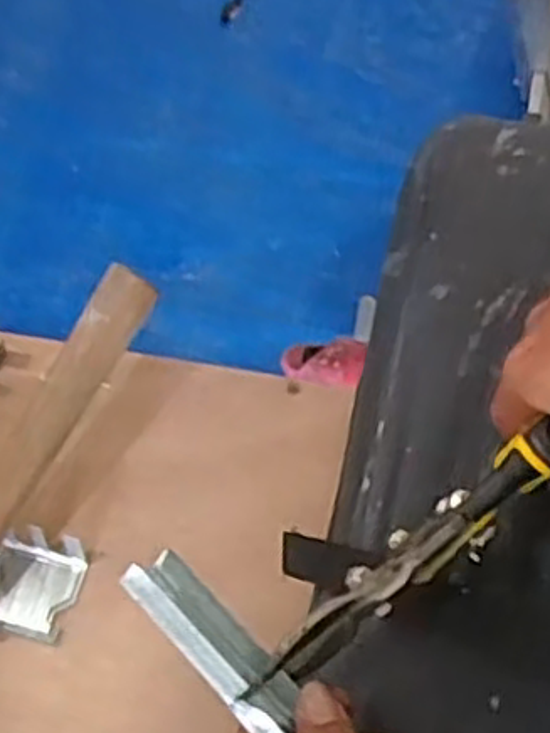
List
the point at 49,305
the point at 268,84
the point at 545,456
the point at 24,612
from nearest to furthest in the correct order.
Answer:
the point at 545,456
the point at 24,612
the point at 49,305
the point at 268,84

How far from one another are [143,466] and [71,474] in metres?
0.04

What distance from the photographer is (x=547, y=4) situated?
133.0 cm

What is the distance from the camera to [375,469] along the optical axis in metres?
0.53

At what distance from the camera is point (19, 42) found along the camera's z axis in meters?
1.58

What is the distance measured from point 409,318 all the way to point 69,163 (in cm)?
102.5

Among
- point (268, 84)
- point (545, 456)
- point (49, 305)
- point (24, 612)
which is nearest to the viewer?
point (545, 456)

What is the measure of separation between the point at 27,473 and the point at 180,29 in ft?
3.75

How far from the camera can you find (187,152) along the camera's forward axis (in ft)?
4.88

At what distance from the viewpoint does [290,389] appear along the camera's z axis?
0.62m

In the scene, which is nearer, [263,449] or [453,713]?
[453,713]

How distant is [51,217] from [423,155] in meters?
0.83

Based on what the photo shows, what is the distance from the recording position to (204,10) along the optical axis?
1572 mm

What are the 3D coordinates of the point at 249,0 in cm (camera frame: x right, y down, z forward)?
(-3.8, -53.6, 157.8)

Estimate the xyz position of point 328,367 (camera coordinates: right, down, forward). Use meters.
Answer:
(0.064, 0.002, 1.244)

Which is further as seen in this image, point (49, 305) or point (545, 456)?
point (49, 305)

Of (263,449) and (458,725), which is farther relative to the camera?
(263,449)

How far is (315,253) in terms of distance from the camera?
56.94 inches

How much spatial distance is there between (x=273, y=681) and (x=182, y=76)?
126.5 centimetres

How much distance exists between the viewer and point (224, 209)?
4.778ft

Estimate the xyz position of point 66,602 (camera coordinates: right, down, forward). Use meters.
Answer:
(-0.120, 0.135, 0.583)

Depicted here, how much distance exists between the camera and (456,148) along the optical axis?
2.301 feet

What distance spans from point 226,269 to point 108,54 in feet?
1.28
